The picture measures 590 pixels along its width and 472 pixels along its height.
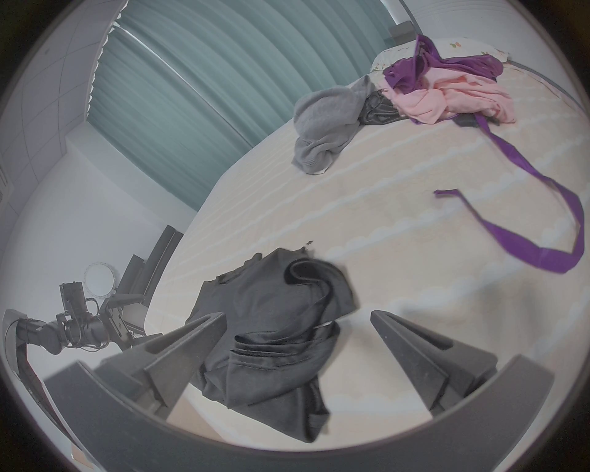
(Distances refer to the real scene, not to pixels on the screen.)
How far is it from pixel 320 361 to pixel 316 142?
1.074ft

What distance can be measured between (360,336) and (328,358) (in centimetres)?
3.4

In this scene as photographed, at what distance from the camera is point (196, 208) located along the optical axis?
7.834 feet

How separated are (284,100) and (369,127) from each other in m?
1.245

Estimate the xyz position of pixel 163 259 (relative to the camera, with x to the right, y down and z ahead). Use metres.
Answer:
(-1.855, 0.323, 1.857)

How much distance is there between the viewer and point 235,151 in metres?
1.537

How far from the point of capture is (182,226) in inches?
85.70

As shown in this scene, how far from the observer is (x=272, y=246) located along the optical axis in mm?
266

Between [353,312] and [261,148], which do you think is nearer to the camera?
[353,312]

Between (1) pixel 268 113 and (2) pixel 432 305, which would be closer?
(2) pixel 432 305

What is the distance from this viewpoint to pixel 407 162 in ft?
0.599

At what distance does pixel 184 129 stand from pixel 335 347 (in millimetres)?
2127

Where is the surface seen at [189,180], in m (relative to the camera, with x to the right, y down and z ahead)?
(-1.464, -0.781, 1.899)

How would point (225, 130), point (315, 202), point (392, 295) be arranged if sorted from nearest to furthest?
point (392, 295) → point (315, 202) → point (225, 130)

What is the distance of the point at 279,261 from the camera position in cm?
19.7

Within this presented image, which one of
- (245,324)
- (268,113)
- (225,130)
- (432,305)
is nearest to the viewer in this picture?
(432,305)

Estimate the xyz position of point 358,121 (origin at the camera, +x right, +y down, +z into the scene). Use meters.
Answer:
(0.150, -0.270, 0.311)

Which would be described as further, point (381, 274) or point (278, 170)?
point (278, 170)

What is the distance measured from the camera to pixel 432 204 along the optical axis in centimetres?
13.4

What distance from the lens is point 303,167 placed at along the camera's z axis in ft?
1.009

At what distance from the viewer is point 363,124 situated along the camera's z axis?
31.5 centimetres

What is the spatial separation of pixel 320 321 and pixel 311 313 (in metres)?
0.012

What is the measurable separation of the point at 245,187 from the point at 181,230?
221.7 cm
